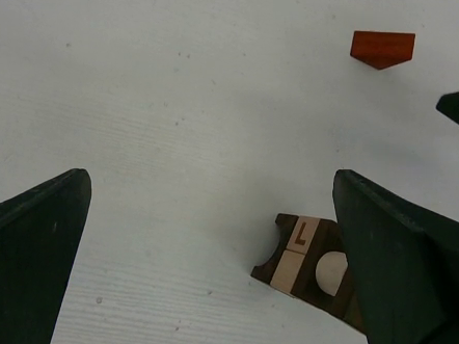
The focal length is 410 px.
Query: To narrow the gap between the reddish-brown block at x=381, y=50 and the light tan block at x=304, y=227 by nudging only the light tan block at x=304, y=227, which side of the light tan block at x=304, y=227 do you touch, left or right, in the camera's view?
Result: left
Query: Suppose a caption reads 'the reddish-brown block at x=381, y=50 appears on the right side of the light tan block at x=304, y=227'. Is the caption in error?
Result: no
